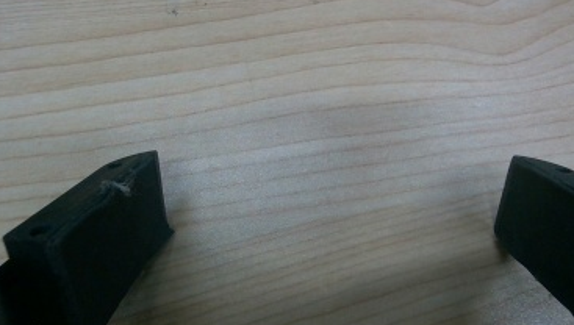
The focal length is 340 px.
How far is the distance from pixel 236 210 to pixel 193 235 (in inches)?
0.55

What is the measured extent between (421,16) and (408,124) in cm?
4.9

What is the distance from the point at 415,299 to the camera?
0.089 meters

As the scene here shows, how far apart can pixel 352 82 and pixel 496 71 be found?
0.052 m

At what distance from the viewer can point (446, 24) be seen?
0.126 metres

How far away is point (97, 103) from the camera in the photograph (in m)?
0.116

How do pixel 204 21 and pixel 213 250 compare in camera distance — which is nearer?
pixel 213 250

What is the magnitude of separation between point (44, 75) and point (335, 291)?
4.78 inches

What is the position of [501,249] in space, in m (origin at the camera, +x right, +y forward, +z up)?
(0.060, 0.093, -0.024)

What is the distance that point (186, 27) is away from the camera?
0.128m

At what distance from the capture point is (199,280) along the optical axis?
9.3 centimetres

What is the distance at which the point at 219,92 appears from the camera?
0.381 feet

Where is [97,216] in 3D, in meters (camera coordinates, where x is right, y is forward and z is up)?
(-0.035, 0.064, -0.010)

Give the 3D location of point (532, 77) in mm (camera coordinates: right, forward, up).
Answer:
(87, 115, 30)

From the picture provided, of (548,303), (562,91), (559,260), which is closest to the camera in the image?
(559,260)

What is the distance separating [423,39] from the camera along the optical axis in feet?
0.404

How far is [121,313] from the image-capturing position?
0.091m

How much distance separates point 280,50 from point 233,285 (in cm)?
8.0

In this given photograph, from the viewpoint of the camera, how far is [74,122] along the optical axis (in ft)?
0.371

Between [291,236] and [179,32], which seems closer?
[291,236]

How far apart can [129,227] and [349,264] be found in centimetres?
5.6

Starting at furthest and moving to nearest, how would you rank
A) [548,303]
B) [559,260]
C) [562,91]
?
[562,91] → [548,303] → [559,260]

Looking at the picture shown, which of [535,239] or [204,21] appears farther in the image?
[204,21]
